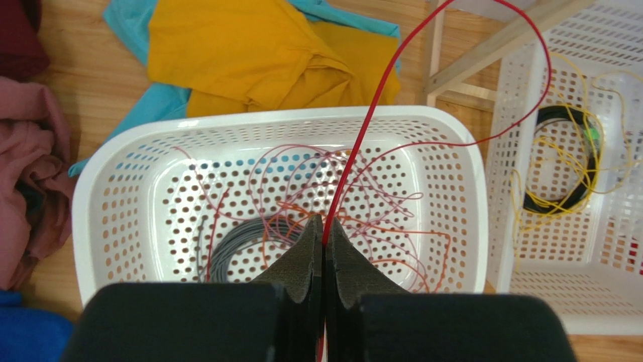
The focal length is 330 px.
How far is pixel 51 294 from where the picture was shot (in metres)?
0.327

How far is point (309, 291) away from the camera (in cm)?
6.8

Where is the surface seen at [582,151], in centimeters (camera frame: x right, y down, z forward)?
(34.9, -4.5, 43.9)

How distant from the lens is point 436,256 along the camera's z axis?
0.380 metres

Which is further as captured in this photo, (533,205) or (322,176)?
(533,205)

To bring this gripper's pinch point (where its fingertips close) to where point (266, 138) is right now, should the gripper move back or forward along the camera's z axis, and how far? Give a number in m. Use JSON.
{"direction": "forward", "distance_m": 0.178}

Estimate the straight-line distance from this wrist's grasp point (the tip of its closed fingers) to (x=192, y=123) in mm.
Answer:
160

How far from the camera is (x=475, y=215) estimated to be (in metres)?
0.324

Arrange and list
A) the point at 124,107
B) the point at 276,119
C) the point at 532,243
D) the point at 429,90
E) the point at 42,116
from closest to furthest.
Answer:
1. the point at 276,119
2. the point at 42,116
3. the point at 124,107
4. the point at 429,90
5. the point at 532,243

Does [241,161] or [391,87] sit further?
[391,87]

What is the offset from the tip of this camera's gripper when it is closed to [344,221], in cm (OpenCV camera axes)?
(2.2, 2.4, 22.5)

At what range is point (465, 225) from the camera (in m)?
0.337

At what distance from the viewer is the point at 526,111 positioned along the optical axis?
12.04 inches

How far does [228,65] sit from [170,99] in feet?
0.262

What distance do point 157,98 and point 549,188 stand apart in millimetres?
500

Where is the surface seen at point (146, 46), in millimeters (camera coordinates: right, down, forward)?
(-192, -147, 344)

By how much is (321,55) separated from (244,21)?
0.278ft

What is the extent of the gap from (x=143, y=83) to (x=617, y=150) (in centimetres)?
61.3

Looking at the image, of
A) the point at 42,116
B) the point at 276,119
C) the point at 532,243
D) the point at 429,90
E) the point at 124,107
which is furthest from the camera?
the point at 532,243

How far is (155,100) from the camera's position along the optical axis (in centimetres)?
35.5

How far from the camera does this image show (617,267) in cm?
43.3

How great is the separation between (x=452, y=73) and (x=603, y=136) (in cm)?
25.6

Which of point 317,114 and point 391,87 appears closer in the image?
point 317,114

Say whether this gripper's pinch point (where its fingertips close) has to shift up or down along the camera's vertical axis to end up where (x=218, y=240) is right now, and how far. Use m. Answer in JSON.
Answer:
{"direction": "down", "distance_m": 0.041}

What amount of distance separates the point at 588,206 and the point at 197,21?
0.552 m

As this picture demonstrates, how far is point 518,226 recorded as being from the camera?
31.6 centimetres

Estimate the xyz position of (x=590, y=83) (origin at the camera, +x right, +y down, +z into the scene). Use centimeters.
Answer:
(35.3, -13.5, 43.2)
